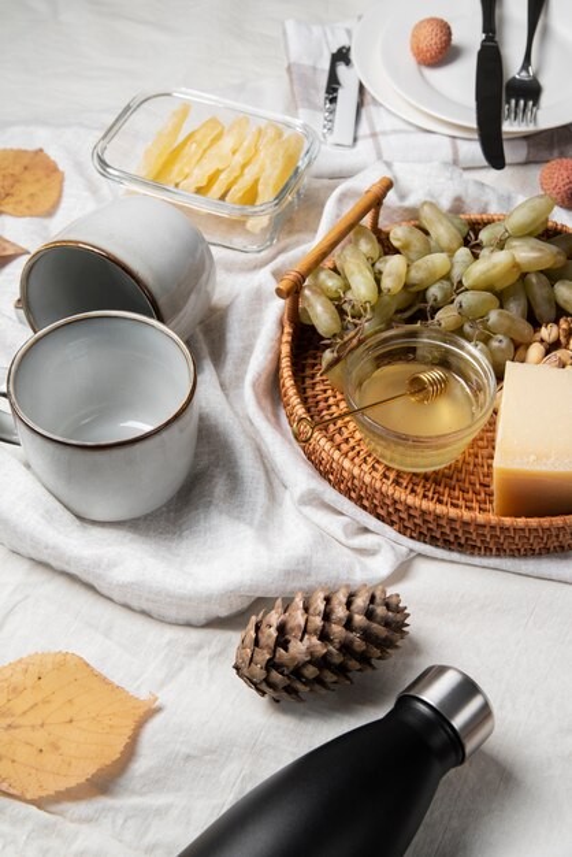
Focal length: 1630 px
> Camera distance of the glass food container at (197, 204)? [inches]
42.2 inches
> What depth would a depth sensor at the camera report for the surface at (222, 434)? [inches]
38.2 inches
> Can you tell how far the pine cone is from the camera? [inches]
32.9 inches
